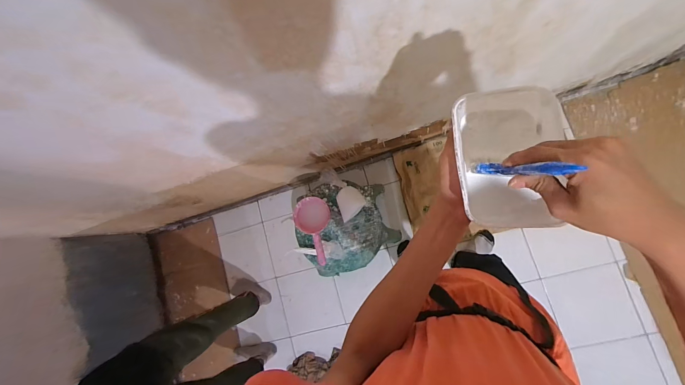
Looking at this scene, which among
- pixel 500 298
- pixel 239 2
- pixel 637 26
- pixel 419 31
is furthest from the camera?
pixel 637 26

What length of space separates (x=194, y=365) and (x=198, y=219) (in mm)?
740

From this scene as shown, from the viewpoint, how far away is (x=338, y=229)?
1254mm

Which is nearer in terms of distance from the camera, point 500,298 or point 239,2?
point 239,2

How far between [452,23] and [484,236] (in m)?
1.034

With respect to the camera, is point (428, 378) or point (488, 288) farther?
point (488, 288)

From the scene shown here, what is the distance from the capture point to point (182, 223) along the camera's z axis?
1544 mm

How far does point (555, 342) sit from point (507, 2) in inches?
22.99

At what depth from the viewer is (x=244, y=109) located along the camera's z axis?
2.156ft

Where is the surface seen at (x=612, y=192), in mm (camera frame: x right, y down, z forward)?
(224, 0, 246)

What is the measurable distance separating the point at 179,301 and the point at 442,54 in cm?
176.4

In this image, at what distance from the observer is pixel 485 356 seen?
0.325 m

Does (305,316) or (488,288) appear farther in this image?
(305,316)

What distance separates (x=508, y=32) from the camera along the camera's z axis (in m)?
0.659

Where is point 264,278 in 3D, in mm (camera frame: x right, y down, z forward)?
(-410, 449, 1551)

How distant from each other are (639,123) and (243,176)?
171.5 centimetres

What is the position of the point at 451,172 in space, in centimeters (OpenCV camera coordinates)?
(14.4, -2.6, 39.3)

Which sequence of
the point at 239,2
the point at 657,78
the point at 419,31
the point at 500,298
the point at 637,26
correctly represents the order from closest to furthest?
the point at 239,2
the point at 500,298
the point at 419,31
the point at 637,26
the point at 657,78

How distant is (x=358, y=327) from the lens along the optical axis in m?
0.420

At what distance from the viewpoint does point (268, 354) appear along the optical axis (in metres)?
1.472

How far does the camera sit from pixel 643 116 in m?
1.288

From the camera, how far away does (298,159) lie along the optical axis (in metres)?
1.141

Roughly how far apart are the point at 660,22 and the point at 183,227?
2.024 m
